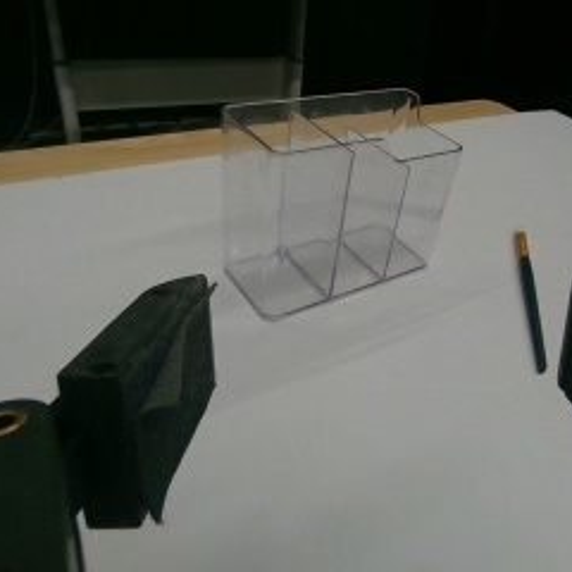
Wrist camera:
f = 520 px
Prompt: Getting the brush at x=527, y=296 to the organizer at x=339, y=199 means moving it which way on screen, right or left?
Response: Left

Prompt: Up or down: where is the brush at x=527, y=296 in the image relative to the organizer at x=339, y=199?
Response: Down

Prompt: Is the 20 centimeters finger gap too small to fit the organizer at x=339, y=199? (Y/N)
Response: N

